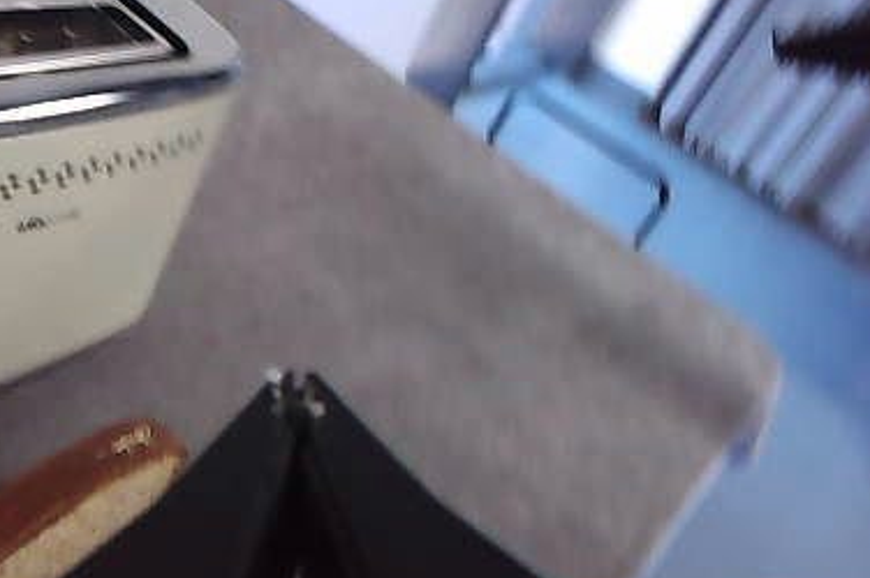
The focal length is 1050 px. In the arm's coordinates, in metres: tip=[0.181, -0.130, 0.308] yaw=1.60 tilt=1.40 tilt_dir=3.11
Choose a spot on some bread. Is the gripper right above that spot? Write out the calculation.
Bread: at (52, 509)
Going straight down, the gripper lands: below the image
Gap right in the image ~ -0.018 m
Gap up in the image ~ 0.126 m
Image right, in the arm's axes = (cos(yaw), sin(yaw)) = (cos(1.60), sin(1.60)) = (-0.029, 1.000)
Image up, in the arm's axes = (-sin(yaw), cos(yaw)) = (-1.000, -0.029)
Move = gap right * image right + gap up * image up = -0.018 * (-0.029, 1.000) + 0.126 * (-1.000, -0.029) = (-0.125, -0.022) m
Target = tip + move = (0.181, -0.130) + (-0.125, -0.022) = (0.056, -0.152) m
Length of the move = sqrt((-0.125)**2 + (-0.022)**2) = 0.127 m
Lined up (within 0.02 m)? 0.127 >= 0.02, so no
